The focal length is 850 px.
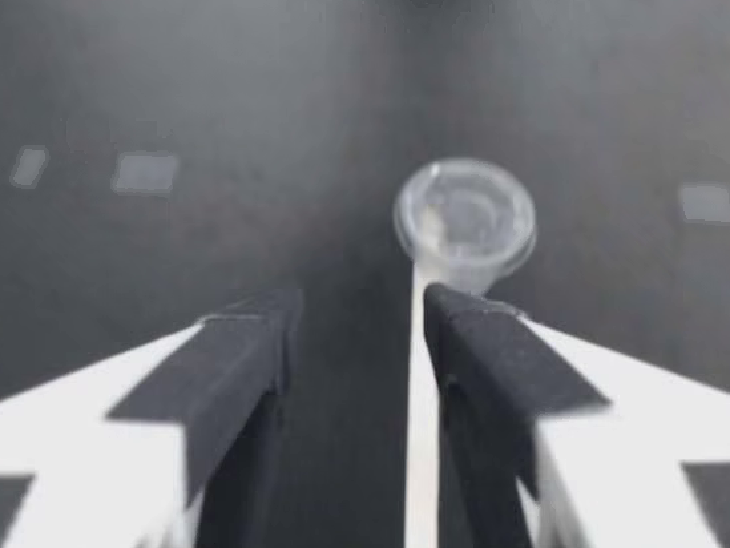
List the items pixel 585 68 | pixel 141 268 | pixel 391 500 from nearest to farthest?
pixel 391 500, pixel 141 268, pixel 585 68

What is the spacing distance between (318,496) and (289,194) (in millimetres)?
118

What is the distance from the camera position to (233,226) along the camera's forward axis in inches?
12.22

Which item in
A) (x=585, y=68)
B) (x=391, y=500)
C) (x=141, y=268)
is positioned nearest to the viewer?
(x=391, y=500)

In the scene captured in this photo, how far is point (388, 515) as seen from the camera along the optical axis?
250 millimetres

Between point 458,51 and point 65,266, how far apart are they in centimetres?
18.5

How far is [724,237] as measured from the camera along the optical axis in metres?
0.308

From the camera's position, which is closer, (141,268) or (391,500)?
(391,500)

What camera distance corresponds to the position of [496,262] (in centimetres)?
26.1

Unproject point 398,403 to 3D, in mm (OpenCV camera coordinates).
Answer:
(11, 41, 270)

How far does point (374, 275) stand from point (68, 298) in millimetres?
106

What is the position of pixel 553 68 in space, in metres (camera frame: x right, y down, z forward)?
(0.080, -0.087, 0.359)

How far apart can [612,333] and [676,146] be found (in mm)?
94

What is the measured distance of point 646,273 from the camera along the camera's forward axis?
29.8cm

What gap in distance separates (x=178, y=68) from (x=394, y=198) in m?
0.115

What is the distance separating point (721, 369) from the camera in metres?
0.277

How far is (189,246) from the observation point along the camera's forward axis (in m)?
0.305

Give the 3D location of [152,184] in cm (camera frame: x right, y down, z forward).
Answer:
(-8.1, -3.4, 32.2)

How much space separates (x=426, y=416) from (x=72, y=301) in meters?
0.127

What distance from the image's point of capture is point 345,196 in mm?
319

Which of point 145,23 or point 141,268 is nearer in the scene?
point 141,268

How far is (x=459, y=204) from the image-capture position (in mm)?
277
